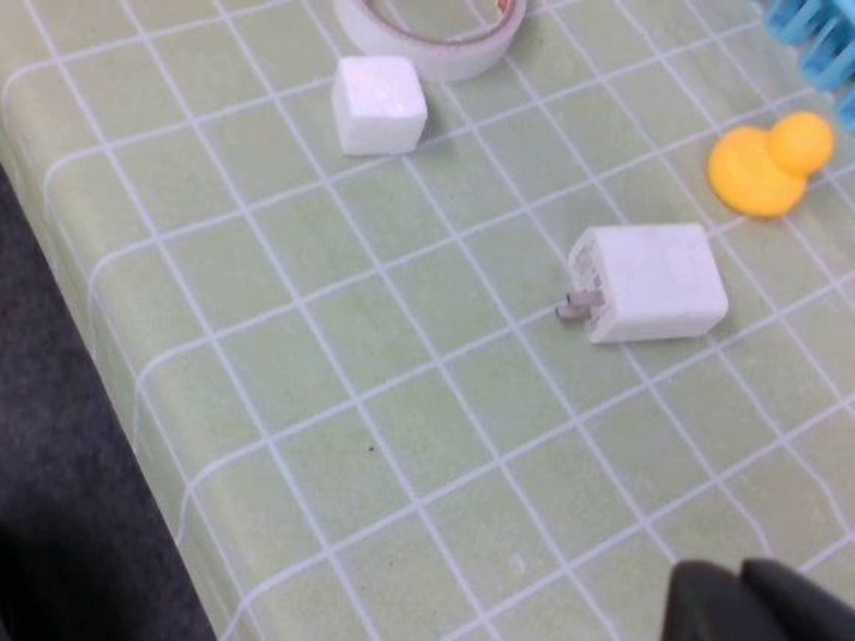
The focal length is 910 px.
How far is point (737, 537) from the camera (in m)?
0.36
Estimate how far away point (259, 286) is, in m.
0.36
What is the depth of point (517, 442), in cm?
36.1
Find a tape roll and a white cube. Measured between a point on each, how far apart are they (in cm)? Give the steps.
Tape roll: at (440, 59), depth ≈ 41.7 cm
White cube: at (376, 94), depth ≈ 38.3 cm
Difference in the image plane ≈ 3.9 cm
Depth difference = 41.7 - 38.3 = 3.4 cm
Total distance = √(difference in the image plane² + depth difference²) = √(3.9² + 3.4²) = 5.2 cm
